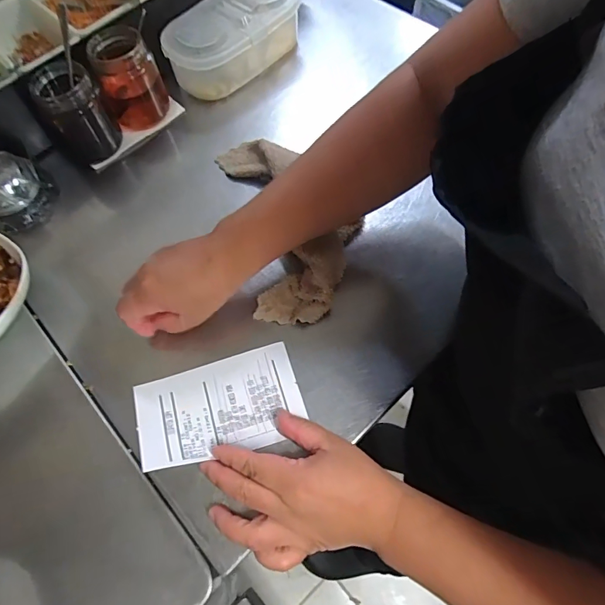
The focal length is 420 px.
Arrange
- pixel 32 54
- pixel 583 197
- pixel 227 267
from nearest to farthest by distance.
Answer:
pixel 583 197 → pixel 227 267 → pixel 32 54

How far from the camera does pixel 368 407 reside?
34.1 centimetres

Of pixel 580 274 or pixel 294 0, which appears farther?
pixel 294 0

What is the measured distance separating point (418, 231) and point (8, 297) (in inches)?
14.40

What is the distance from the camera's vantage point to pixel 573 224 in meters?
0.196

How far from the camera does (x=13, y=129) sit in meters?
0.422

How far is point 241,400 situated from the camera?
0.340m

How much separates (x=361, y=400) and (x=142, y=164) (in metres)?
0.387

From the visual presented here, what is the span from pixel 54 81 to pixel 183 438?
0.382m

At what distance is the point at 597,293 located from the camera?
188mm

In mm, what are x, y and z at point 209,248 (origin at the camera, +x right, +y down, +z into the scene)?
(-75, -42, 318)

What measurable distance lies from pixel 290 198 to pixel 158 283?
0.391 feet

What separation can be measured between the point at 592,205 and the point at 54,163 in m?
0.515

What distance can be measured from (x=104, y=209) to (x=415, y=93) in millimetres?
417

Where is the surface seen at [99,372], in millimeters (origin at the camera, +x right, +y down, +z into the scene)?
(-224, 76, 437)

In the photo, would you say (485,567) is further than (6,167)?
No

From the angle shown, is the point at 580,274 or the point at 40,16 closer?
the point at 580,274

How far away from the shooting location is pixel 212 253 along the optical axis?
317 mm

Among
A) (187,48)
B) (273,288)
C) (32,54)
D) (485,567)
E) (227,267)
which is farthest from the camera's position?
(32,54)

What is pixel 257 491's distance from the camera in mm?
289

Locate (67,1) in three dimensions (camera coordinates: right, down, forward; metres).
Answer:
(-0.273, -0.346, 0.457)

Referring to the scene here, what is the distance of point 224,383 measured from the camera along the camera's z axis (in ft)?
1.131

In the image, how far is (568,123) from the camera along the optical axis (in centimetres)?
20.4
